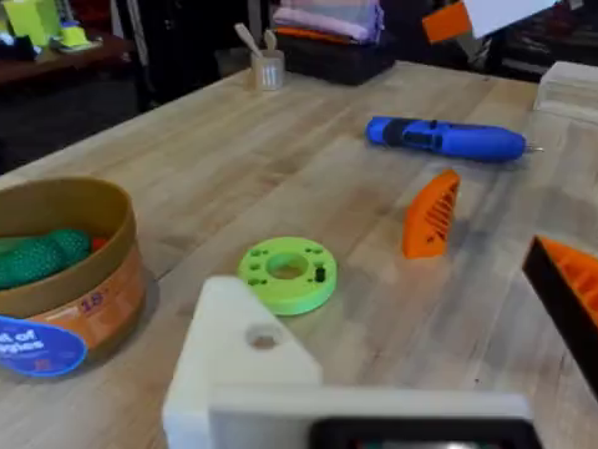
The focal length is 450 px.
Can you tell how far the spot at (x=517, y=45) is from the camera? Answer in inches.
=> 65.5 inches or so.
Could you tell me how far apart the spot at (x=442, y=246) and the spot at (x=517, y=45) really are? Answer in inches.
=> I get 61.2 inches.
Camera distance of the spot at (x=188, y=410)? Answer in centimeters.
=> That's 9.1 centimeters.
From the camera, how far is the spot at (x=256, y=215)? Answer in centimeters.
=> Around 51.5 centimeters.
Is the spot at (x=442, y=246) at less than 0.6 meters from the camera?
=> Yes
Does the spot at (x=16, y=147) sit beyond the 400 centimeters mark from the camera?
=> No
